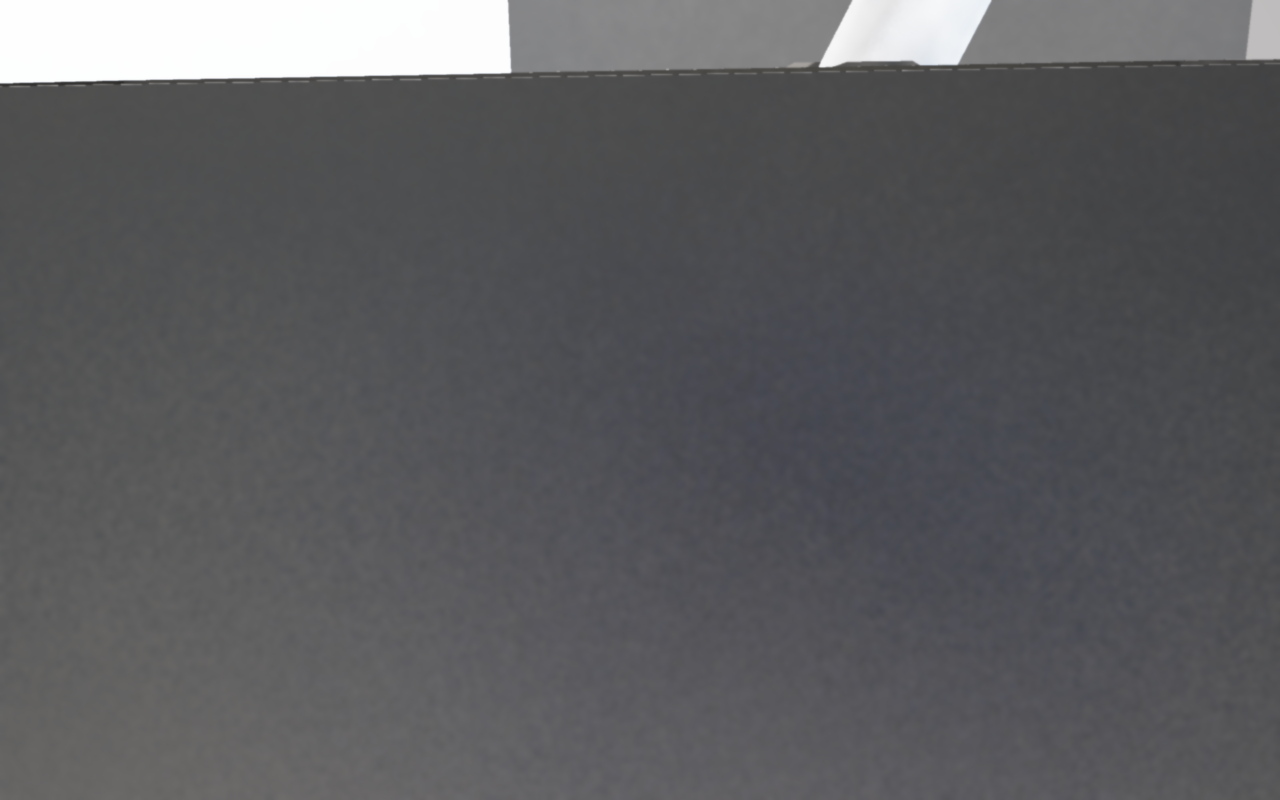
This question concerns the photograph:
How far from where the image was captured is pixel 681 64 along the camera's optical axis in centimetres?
89.5

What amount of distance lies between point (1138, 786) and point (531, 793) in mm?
80

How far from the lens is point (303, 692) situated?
16.3 cm

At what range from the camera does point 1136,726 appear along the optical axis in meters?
0.153

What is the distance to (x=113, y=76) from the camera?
2.167m

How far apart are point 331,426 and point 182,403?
0.020 m

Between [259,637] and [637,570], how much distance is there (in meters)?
0.052

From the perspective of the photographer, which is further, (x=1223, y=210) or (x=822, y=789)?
(x=822, y=789)

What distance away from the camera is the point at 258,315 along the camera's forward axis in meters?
0.149

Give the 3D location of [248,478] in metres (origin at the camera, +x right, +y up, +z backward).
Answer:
(-0.051, -0.010, -0.155)

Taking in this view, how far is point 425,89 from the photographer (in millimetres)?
140

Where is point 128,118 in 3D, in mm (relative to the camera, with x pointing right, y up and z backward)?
(-61, 34, -144)

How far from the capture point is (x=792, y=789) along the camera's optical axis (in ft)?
0.525

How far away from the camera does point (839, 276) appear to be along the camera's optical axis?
0.141 m

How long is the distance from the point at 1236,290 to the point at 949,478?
0.127 feet

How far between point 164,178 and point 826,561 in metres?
0.094

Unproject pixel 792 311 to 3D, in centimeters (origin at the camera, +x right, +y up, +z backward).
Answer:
(1.8, 1.1, -14.3)

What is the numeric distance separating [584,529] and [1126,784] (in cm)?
7.8

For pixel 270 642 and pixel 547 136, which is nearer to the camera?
pixel 547 136

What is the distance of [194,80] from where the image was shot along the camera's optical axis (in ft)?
1.101

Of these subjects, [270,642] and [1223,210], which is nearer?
[1223,210]
